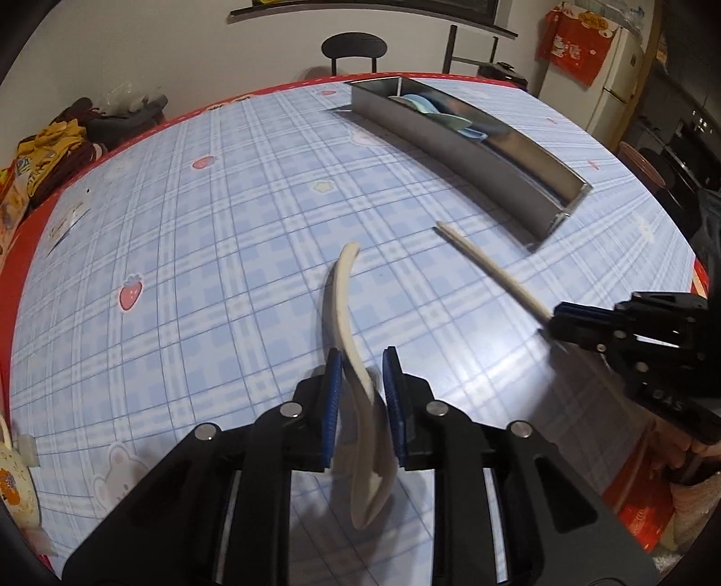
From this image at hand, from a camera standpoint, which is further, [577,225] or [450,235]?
[577,225]

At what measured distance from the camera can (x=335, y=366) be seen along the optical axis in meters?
0.11

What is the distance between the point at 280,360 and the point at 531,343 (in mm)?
148

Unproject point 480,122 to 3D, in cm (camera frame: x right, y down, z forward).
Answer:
(13.7, -18.9, 25.4)

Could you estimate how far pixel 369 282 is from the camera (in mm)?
165

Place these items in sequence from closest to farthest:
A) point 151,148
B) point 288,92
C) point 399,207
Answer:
1. point 399,207
2. point 151,148
3. point 288,92

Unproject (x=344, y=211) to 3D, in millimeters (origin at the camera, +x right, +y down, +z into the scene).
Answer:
(-11, -57, 197)

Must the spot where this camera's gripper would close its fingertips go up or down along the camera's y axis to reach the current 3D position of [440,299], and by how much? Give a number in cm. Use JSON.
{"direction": "up", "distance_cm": 2.9}

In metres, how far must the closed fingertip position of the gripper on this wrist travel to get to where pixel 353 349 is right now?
0.007

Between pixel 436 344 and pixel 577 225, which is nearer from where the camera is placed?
pixel 436 344

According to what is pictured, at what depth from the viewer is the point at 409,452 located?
66 mm

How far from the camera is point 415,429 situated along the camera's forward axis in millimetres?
73

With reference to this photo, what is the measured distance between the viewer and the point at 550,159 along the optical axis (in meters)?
0.21

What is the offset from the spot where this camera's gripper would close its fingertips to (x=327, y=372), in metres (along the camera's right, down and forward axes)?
(-0.012, -0.004, -0.029)

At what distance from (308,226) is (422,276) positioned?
0.08 metres

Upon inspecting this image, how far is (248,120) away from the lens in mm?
290

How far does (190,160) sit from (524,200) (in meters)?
0.33

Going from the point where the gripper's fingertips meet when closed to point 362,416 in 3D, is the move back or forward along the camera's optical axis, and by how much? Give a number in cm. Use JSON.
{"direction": "back", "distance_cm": 2.0}

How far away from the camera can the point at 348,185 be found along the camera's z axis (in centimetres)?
21.3

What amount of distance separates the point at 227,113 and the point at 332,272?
33.4 centimetres

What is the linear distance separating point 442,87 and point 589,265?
414mm

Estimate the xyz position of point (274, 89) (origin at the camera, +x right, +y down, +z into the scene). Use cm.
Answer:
(-14.4, -33.4, 36.2)

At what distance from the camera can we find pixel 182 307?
0.15 m

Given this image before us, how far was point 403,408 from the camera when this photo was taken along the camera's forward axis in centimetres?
8.1

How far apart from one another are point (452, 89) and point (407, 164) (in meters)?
0.32

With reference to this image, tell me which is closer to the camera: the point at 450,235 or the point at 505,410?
the point at 505,410

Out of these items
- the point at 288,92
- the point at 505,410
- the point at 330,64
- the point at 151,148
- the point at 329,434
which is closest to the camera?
the point at 329,434
